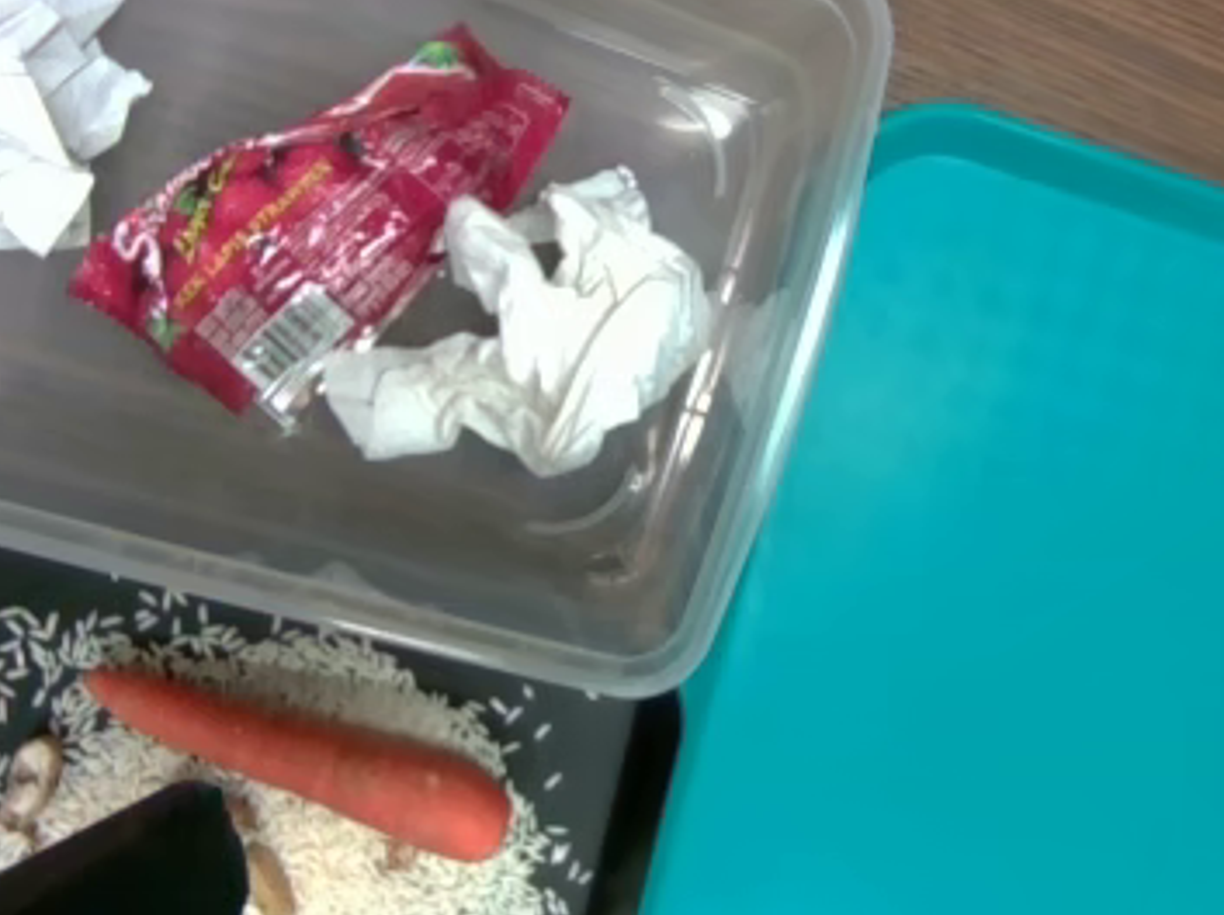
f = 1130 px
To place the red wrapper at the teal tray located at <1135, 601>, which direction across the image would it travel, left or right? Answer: right
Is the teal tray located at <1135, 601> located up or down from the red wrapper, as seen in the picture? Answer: down
